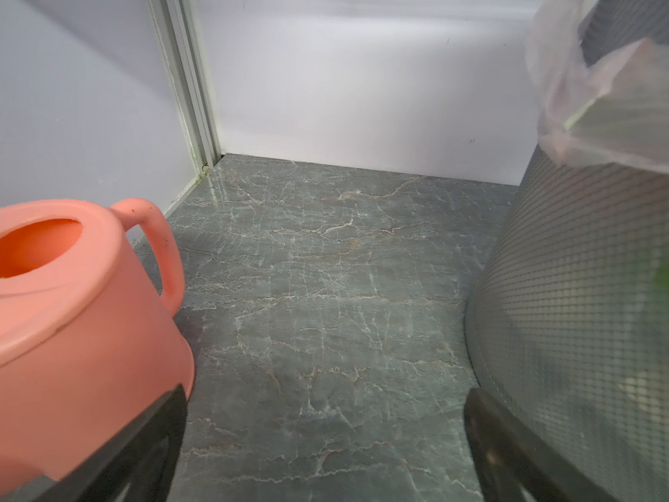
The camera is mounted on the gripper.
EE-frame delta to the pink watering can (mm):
left 97, up 12, forward 17
